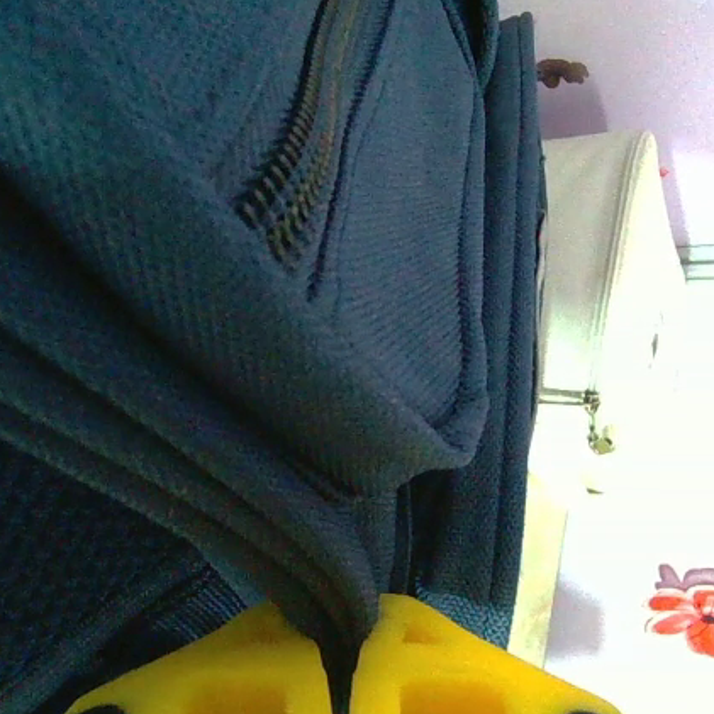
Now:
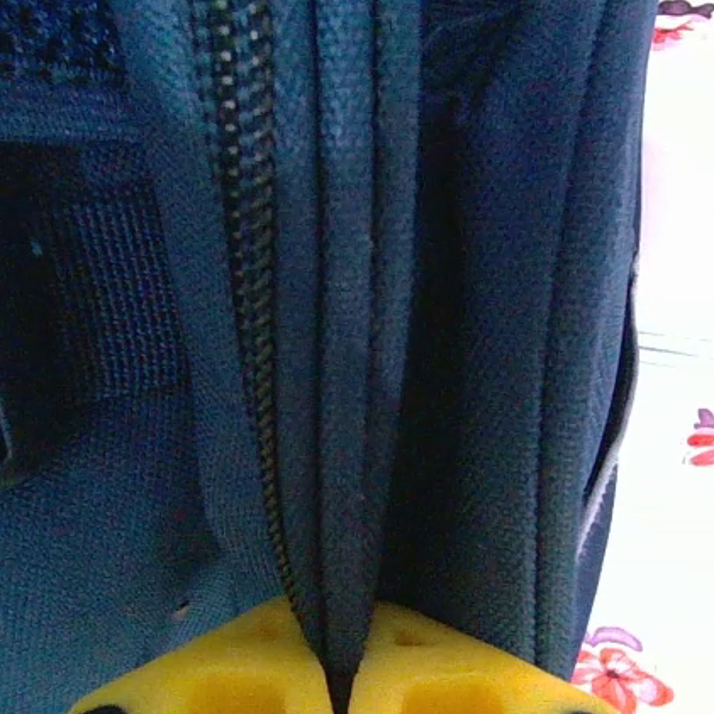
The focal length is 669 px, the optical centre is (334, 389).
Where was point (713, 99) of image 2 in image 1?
out of view
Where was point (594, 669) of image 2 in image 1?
[688, 614]
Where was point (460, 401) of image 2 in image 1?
moved
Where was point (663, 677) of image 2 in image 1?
out of view
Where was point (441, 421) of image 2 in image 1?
moved
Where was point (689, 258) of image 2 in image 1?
out of view
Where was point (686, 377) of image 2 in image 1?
out of view
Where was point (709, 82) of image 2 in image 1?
out of view
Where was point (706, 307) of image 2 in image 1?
out of view
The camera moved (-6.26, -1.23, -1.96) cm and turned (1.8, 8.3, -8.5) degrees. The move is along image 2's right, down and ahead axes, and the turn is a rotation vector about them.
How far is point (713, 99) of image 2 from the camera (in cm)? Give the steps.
Same point in image 1: out of view, so can't triangulate
Depth: about 44.6 cm
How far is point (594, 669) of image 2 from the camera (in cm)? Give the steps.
Same point in image 1: (688, 614)
Lens distortion: small
With the camera's turn undone = (688, 614) rotated by (-1.8, -8.3, 8.5) degrees = (540, 664)
Disparity in x = 540 - 594 = -54 px
Pixels from centre = 540 - 334 = 206 px
Depth = (focal length * move right - pixels from centre * move ahead) / disparity = (669 * (-6.26) - 206 * (-1.96)) / (-54) = (-4187.94 - (-403.76)) / (-54) = -3784.18 / (-54) = 70.1 cm
